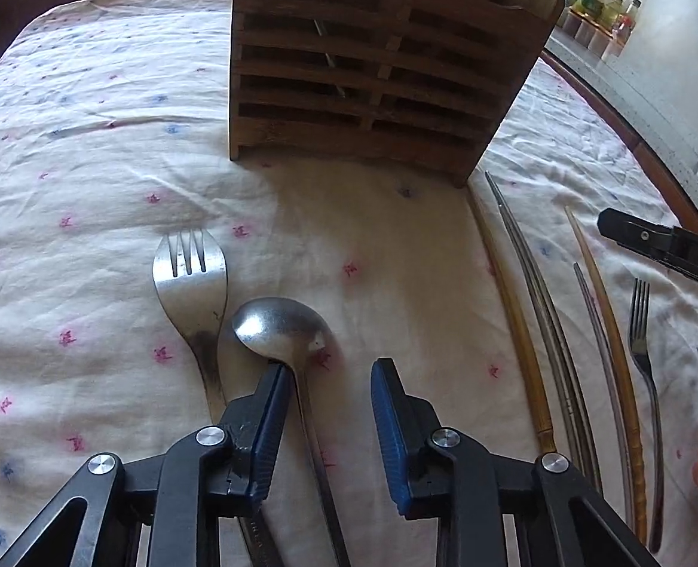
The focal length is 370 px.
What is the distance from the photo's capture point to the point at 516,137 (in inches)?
11.08

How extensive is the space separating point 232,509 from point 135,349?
7.6 centimetres

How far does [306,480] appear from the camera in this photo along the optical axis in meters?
0.108

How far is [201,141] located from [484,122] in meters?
0.155

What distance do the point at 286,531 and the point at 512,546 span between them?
86mm

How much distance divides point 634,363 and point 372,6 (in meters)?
0.240

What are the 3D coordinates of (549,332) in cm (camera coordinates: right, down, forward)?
(10.3, 2.5, 16.8)

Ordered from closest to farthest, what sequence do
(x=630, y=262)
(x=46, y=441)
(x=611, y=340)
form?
1. (x=46, y=441)
2. (x=611, y=340)
3. (x=630, y=262)

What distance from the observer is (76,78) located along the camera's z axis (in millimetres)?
197

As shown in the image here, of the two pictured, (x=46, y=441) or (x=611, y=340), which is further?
(x=611, y=340)

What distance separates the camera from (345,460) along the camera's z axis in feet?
0.376

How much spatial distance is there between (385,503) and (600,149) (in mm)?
437

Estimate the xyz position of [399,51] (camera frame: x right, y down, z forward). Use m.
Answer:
(0.024, -0.103, 0.141)

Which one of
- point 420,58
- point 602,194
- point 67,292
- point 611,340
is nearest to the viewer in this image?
point 67,292

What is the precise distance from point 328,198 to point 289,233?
31 millimetres

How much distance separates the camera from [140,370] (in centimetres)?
11.1

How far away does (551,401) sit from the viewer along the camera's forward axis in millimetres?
147

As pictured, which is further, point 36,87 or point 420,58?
point 36,87

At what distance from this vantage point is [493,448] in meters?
0.128

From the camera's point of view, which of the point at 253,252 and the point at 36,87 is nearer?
the point at 253,252

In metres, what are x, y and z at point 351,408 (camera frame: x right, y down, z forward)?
(0.001, 0.044, 0.125)

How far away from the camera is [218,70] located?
230 mm

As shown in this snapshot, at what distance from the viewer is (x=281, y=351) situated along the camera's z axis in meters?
0.125
